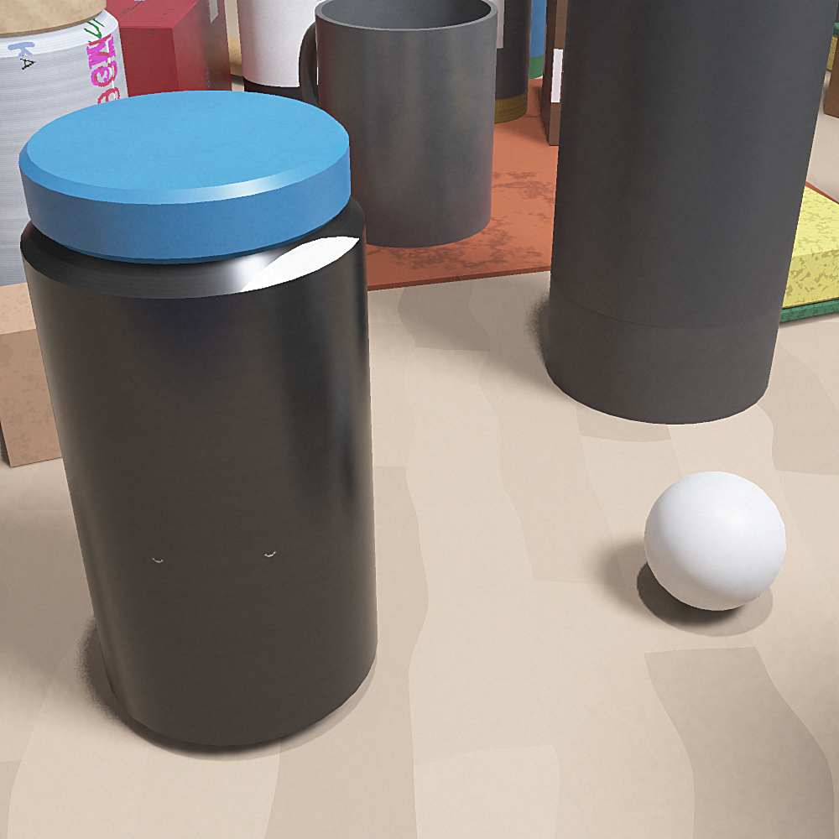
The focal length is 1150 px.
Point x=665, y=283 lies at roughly 39.4 cm from the camera.
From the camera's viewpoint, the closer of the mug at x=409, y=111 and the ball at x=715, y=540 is the ball.
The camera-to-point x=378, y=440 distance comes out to 41.5 cm.
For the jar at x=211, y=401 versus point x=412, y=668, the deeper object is point x=412, y=668.
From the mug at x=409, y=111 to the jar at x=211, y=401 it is 31.7 cm.
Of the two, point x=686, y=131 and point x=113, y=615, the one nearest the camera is point x=113, y=615.
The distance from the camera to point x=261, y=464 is 24.5 cm.
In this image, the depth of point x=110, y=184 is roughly 21.7 cm.
